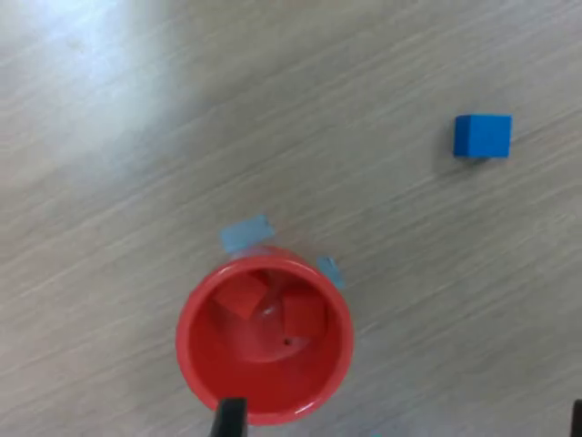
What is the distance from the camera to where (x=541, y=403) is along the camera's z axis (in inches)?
15.65

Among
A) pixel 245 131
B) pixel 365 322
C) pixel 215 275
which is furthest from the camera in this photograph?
pixel 365 322

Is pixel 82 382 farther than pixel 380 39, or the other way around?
pixel 82 382

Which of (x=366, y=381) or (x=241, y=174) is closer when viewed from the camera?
(x=241, y=174)

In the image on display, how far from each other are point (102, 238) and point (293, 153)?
0.440 ft

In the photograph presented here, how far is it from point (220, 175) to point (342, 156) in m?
0.080

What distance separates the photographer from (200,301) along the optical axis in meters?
0.293

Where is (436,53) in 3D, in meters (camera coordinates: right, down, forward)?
(0.092, -0.105, 0.352)

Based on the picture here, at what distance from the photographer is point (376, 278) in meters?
0.374

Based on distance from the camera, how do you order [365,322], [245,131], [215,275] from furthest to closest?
1. [365,322]
2. [245,131]
3. [215,275]

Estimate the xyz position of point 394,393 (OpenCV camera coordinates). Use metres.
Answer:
(0.072, 0.121, 0.389)

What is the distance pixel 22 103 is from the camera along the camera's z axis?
1.121 ft

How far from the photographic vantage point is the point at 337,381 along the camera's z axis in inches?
12.03

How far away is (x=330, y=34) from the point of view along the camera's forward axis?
0.346m

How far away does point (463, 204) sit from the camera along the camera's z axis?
0.369 meters

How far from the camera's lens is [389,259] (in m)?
0.372

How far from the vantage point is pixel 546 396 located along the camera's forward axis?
0.397 m

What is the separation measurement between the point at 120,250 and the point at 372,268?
0.166 metres

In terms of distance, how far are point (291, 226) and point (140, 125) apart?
11.5cm

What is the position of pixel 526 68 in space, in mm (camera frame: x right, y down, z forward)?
(150, -96, 357)

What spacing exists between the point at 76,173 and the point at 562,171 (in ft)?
1.028

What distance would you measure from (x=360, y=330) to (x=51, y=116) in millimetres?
242

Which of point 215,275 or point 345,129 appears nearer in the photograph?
point 215,275
